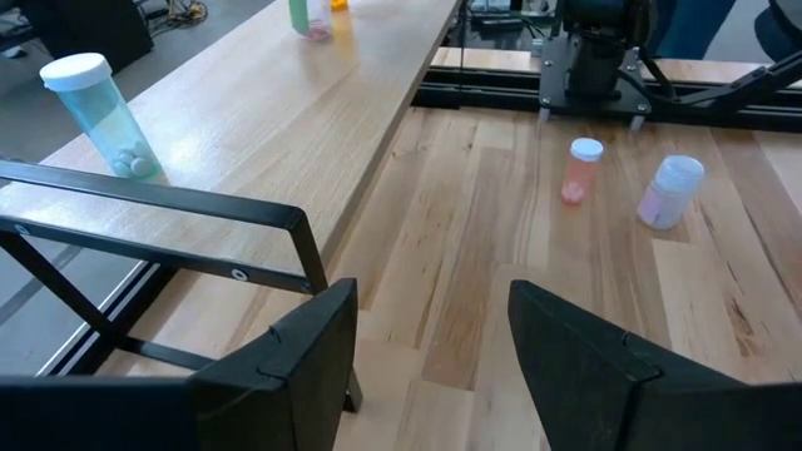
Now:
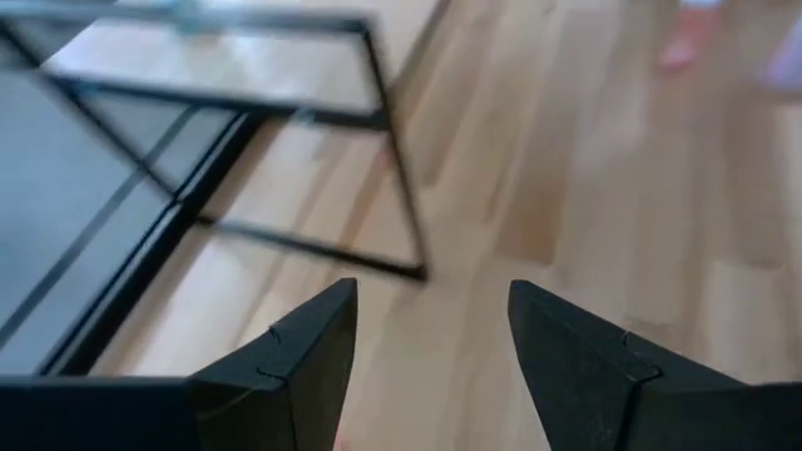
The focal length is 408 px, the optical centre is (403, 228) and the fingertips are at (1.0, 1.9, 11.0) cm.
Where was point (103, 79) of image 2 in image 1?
[38, 224]
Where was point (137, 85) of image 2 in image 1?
[74, 232]
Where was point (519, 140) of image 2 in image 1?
[445, 264]
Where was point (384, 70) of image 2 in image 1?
[309, 250]
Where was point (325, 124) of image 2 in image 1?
[256, 284]
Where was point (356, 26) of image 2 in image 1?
[284, 222]
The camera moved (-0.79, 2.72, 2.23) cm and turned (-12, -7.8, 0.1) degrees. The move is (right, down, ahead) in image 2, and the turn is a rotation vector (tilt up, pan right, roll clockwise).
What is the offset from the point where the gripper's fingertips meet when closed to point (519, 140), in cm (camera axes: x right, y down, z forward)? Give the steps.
Match in image 1: (445, 264)
Lens distortion: small
With the camera's turn undone = (445, 264) rotated by (12, 7.8, -0.1) degrees = (503, 178)
Disparity in y = 178 - 140 = 38 px
Pixels from centre = 178 - 228 = -50 px
Depth = (focal length * move down - pixels from centre * move ahead) / disparity = (408 * 2.72 - (-50) * 2.23) / 38 = (1109.76 - (-111.5)) / 38 = 1221.26 / 38 = 32.1 cm
Right of the camera = (x - centre x) * depth / focal length = (519 - 403) * 32.1 / 408 = 9.1 cm
Down from the camera = (y - centre y) * depth / focal length = (140 - 228) * 32.1 / 408 = -6.9 cm
From the fingertips = (right, down, depth) - fingertips = (9.1, -6.9, 32.1) - (1.0, 1.9, 11.0) = (8.1, -8.8, 21.1) cm
Is that point where the fingertips would close? no
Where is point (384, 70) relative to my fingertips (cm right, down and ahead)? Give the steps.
Match in image 1: (309, 250)
Lens distortion: small
With the camera's turn undone = (309, 250) rotated by (12, 7.8, -0.1) degrees = (366, 164)
Disparity in y = 164 - 70 = 94 px
Pixels from centre = 164 - 228 = -64 px
Depth = (focal length * move down - pixels from centre * move ahead) / disparity = (408 * 2.72 - (-64) * 2.23) / 94 = (1109.76 - (-142.72)) / 94 = 1252.48 / 94 = 13.3 cm
Right of the camera = (x - centre x) * depth / focal length = (384 - 403) * 13.3 / 408 = -0.6 cm
Down from the camera = (y - centre y) * depth / focal length = (70 - 228) * 13.3 / 408 = -5.2 cm
From the fingertips = (right, down, depth) - fingertips = (-0.6, -5.2, 13.3) - (1.0, 1.9, 11.0) = (-1.6, -7.1, 2.3) cm
Is that point where the fingertips would close? no
